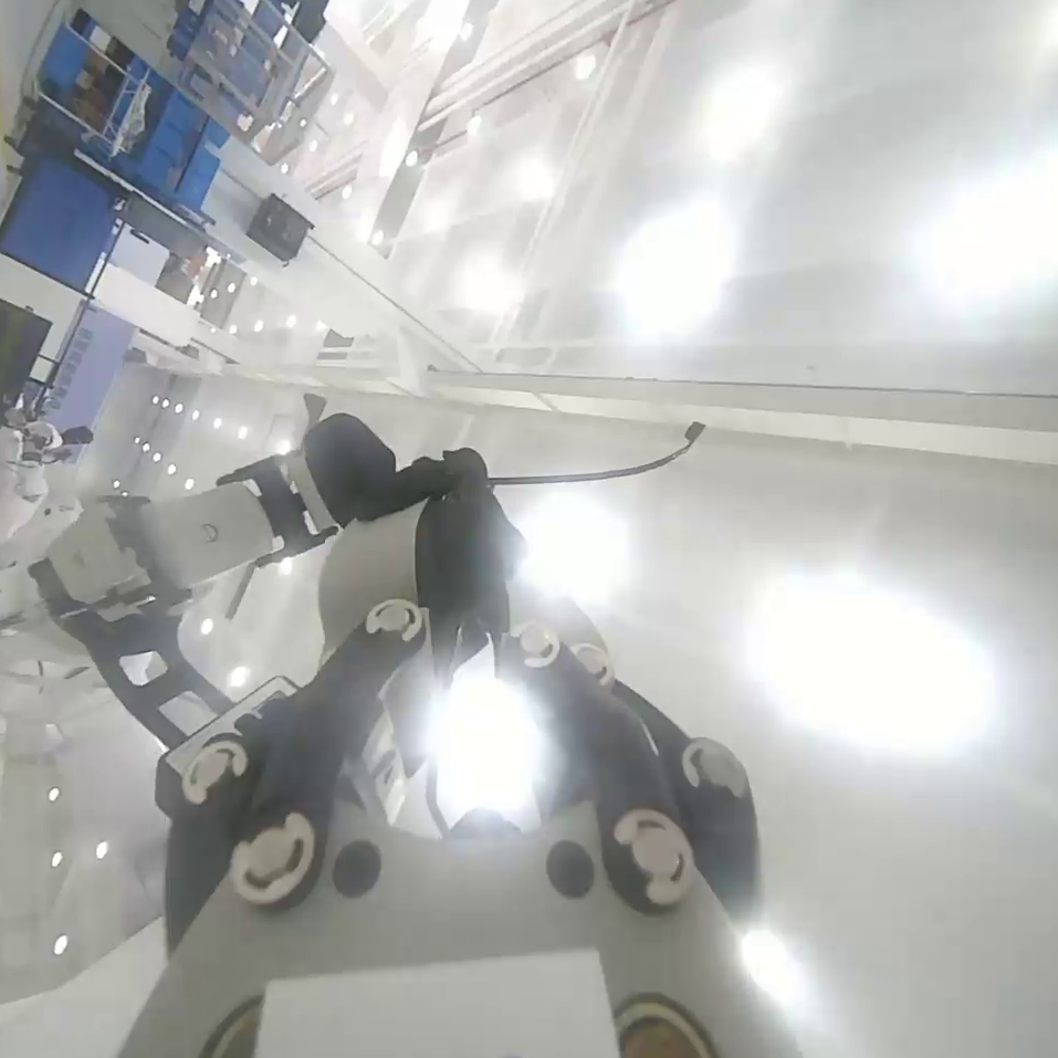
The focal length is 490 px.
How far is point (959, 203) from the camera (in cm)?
344.1
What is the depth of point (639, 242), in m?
4.686
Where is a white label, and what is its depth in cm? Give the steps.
Position in the image: (489, 1029)
Edges: (260, 1027), (614, 1027)
Apparent size = 614 - 260 = 354 px
Actual size ~ 3.4 cm
Distance from the camera = focal length * actual size / apparent size = 490 * 3.4 / 354 = 4.7 cm
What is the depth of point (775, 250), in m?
4.051
